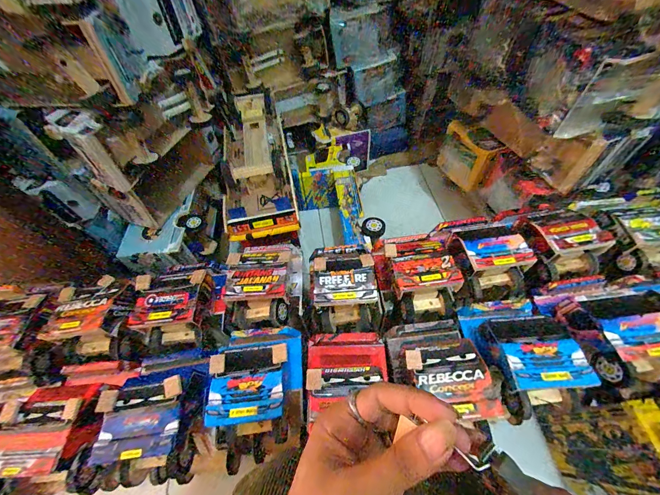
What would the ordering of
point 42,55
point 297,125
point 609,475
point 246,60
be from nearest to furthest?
1. point 42,55
2. point 609,475
3. point 246,60
4. point 297,125

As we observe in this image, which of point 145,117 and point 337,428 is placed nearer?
point 337,428

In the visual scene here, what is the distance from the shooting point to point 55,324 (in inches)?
17.34

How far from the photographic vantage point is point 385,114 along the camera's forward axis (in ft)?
3.165

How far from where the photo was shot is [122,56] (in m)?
0.442

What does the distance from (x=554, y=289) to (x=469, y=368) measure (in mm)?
242

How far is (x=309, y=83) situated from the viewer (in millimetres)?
886

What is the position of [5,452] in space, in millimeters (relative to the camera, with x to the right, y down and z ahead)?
(-402, 255, 355)

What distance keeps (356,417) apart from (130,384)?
41.1 cm

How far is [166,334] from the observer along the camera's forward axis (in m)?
0.475

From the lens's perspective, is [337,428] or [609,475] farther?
[609,475]

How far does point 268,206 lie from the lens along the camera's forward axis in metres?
0.699

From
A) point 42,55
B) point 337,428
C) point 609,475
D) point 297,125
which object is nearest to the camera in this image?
point 337,428

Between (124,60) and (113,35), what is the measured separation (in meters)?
0.033

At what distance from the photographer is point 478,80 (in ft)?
2.205

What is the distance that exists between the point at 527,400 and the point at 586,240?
0.904 ft

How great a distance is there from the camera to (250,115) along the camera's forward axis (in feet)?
2.517

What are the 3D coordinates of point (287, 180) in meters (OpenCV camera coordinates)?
(-0.104, -0.164, 0.706)

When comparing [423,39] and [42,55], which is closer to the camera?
[42,55]

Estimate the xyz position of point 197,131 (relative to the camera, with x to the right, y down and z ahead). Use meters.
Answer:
(-0.311, -0.271, 0.670)

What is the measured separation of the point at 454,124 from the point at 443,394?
661 mm

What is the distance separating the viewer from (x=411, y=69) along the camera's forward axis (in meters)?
0.891

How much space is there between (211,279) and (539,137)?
2.354ft
